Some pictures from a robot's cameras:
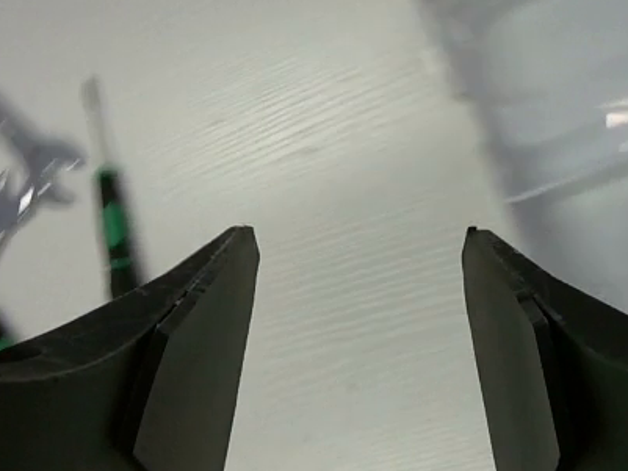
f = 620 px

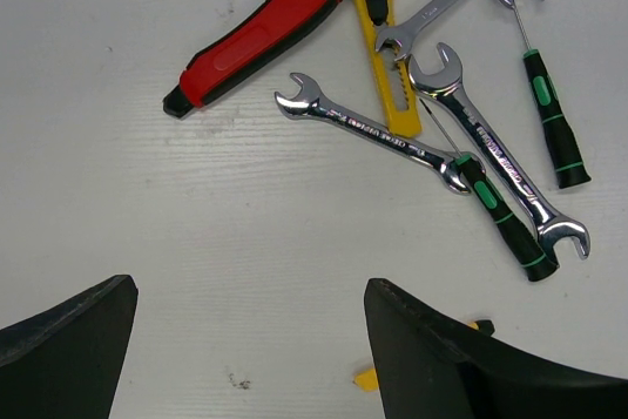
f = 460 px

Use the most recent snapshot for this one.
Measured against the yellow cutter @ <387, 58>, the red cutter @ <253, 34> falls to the left in the image.
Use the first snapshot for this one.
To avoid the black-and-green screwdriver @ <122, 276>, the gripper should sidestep right.
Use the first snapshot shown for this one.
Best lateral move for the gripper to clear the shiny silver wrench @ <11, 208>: right.
